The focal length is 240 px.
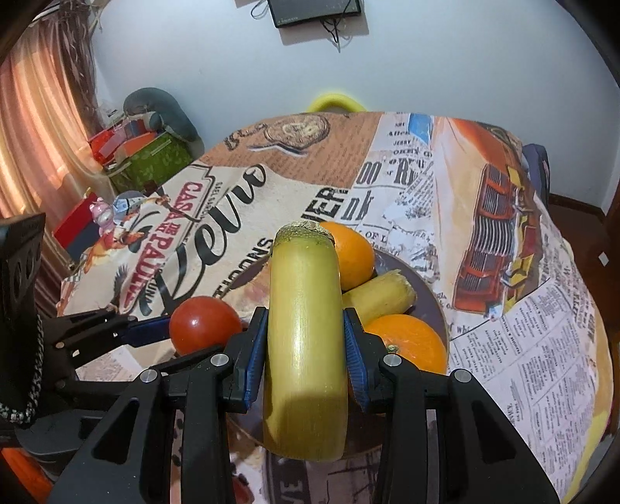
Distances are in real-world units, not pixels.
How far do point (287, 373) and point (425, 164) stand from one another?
337mm

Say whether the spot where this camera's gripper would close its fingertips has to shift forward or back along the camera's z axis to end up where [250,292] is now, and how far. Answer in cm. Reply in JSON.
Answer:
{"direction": "forward", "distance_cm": 6.9}

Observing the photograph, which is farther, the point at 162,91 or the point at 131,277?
the point at 162,91

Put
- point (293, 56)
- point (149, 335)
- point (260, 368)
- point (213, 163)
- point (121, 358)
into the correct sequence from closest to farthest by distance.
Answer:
point (260, 368), point (149, 335), point (121, 358), point (213, 163), point (293, 56)

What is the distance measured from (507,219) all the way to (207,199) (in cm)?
43.9

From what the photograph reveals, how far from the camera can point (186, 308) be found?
13.8cm

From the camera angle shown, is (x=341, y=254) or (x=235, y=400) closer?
(x=235, y=400)

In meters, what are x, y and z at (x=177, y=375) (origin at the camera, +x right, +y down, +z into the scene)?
(-0.045, 0.042, 0.070)

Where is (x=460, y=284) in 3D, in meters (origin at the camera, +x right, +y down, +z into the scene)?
(0.149, 0.026, 0.189)

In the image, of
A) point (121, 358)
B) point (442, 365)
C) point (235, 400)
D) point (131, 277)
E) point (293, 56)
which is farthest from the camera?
point (293, 56)

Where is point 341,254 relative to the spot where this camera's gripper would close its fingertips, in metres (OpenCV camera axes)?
(0.027, -0.038, 0.044)

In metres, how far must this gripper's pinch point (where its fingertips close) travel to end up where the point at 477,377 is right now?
0.143

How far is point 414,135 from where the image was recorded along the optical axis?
34.4 cm

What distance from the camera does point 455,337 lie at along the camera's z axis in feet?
0.516

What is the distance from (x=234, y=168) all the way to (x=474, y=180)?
38.4 cm

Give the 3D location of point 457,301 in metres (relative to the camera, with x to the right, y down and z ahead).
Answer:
(0.138, 0.039, 0.178)

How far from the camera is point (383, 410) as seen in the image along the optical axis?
0.065 meters

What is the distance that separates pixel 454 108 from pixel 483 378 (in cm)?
122.6

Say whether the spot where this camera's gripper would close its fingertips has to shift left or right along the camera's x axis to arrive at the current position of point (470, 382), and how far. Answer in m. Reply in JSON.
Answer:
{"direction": "right", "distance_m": 0.056}

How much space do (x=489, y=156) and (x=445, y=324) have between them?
300 mm

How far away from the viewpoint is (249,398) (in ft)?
0.220

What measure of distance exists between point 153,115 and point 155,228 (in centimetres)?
128.4

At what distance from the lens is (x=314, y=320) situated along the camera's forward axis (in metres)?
0.096

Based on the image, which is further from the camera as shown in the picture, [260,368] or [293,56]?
[293,56]

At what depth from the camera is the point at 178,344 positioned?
13.3 cm

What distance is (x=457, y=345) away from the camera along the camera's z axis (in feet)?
0.500

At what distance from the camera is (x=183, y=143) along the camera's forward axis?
4.372ft
